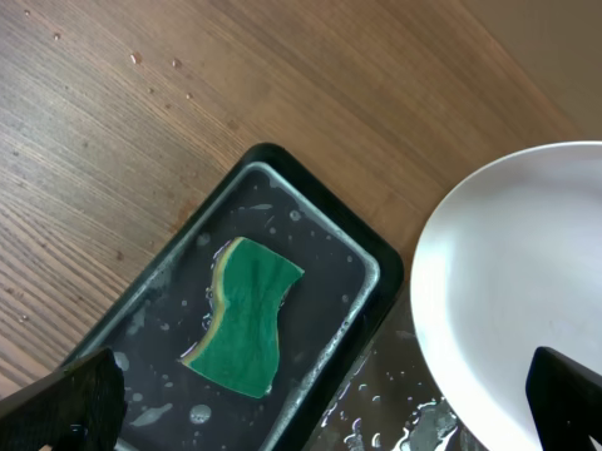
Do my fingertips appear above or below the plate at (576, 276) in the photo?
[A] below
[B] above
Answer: [A]
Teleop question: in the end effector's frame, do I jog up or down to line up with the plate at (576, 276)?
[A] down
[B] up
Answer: [A]
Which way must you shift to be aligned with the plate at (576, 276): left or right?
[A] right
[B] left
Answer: [A]
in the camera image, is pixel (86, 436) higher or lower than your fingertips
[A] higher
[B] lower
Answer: [B]
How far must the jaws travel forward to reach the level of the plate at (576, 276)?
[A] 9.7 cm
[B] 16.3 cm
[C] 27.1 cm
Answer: [A]
